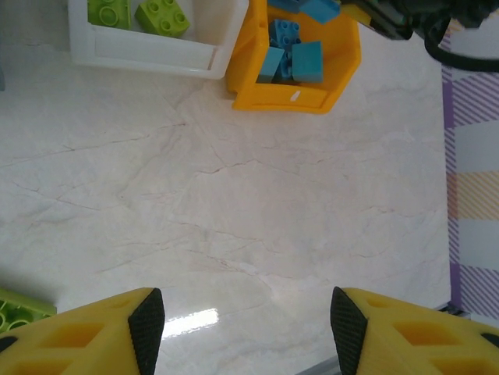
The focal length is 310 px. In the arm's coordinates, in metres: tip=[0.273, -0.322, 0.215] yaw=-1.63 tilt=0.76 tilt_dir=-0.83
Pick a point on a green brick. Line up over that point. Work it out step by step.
Green brick: at (160, 17)
Where the gripper would land: (116, 244)
Error right in the image: about 0.024 m
Error up in the image: about 0.187 m
Image right, in the arm's axes = (cos(yaw), sin(yaw)) = (cos(-1.63), sin(-1.63)) = (-0.059, -0.998)
Image up, in the arm's axes = (-sin(yaw), cos(yaw)) = (0.998, -0.059)
Move = error right * image right + error up * image up = 0.024 * (-0.059, -0.998) + 0.187 * (0.998, -0.059) = (0.185, -0.035) m
Target = tip + move = (0.273, -0.322) + (0.185, -0.035) = (0.458, -0.357) m
Distance to move = sqrt(0.185^2 + (-0.035)^2) = 0.188 m
Lined up before moving (within 0.02 m)? 0.188 >= 0.02, so no
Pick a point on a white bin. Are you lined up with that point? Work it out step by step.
White bin: at (201, 54)
Where the gripper would land: (116, 244)
Error right in the image: about 0.052 m
Error up in the image: about 0.154 m
Image right, in the arm's axes = (cos(yaw), sin(yaw)) = (cos(-1.63), sin(-1.63)) = (-0.059, -0.998)
Image up, in the arm's axes = (-sin(yaw), cos(yaw)) = (0.998, -0.059)
Move = error right * image right + error up * image up = 0.052 * (-0.059, -0.998) + 0.154 * (0.998, -0.059) = (0.151, -0.061) m
Target = tip + move = (0.273, -0.322) + (0.151, -0.061) = (0.424, -0.383) m
Distance to move = sqrt(0.151^2 + (-0.061)^2) = 0.163 m
Lined up (within 0.02 m)? 0.163 >= 0.02, so no
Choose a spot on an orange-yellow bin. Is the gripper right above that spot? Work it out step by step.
Orange-yellow bin: at (338, 35)
Where the gripper would land: (116, 244)
Error right in the image: about 0.189 m
Error up in the image: about 0.201 m
Image right, in the arm's axes = (cos(yaw), sin(yaw)) = (cos(-1.63), sin(-1.63)) = (-0.059, -0.998)
Image up, in the arm's axes = (-sin(yaw), cos(yaw)) = (0.998, -0.059)
Move = error right * image right + error up * image up = 0.189 * (-0.059, -0.998) + 0.201 * (0.998, -0.059) = (0.189, -0.200) m
Target = tip + move = (0.273, -0.322) + (0.189, -0.200) = (0.462, -0.522) m
Distance to move = sqrt(0.189^2 + (-0.200)^2) = 0.275 m
Lined up (within 0.02 m)? 0.275 >= 0.02, so no
